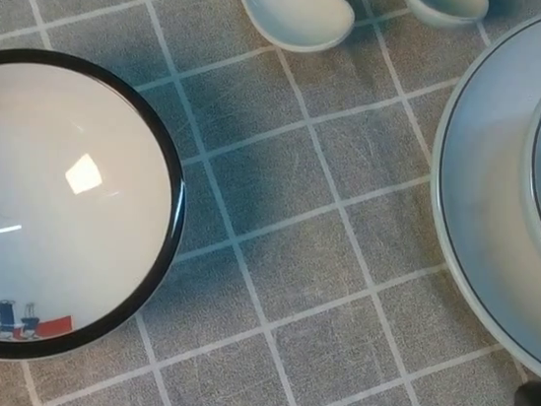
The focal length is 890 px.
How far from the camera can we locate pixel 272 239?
14.92 inches

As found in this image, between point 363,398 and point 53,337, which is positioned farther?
point 363,398

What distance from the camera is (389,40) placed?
412 mm

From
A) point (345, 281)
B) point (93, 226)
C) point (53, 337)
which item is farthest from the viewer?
point (345, 281)

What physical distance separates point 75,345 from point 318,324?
0.359 feet

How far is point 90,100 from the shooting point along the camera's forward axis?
33.6cm

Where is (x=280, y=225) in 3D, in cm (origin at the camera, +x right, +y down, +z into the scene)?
(0.4, 1.0, 38.1)

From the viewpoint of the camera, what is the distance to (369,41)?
41.1cm

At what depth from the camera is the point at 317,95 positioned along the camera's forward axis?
15.75 inches

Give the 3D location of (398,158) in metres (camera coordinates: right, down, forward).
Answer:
(0.057, -0.020, 0.397)

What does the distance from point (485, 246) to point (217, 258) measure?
11.3cm

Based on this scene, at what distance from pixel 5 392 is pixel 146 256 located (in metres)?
0.085

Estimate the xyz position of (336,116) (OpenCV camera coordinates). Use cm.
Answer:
(2.9, -3.8, 39.8)

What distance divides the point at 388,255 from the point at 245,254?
6.2 cm

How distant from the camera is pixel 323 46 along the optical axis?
1.279ft

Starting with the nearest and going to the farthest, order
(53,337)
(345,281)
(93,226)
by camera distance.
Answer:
(53,337) < (93,226) < (345,281)

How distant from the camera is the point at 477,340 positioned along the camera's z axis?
1.245 ft

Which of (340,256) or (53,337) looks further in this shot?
(340,256)

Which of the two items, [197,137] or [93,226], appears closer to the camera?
[93,226]

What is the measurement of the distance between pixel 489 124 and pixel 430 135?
0.085ft

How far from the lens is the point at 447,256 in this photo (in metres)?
0.368

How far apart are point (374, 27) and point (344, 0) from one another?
0.075ft

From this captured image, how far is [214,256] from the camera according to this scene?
374 mm
